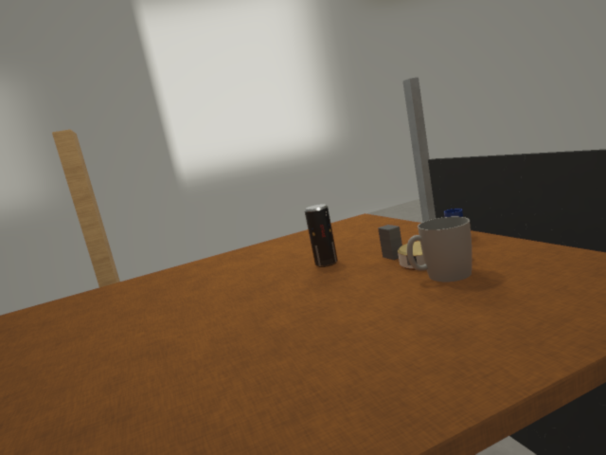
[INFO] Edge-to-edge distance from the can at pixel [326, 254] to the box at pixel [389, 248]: 100 mm
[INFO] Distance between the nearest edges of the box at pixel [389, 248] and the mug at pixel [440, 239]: 113 mm
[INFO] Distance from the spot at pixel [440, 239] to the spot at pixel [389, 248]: 200 mm
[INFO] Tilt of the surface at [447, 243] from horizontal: 89 deg
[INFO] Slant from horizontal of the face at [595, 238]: 90 deg
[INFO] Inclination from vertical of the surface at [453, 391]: 90 deg
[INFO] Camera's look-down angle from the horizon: 11 deg
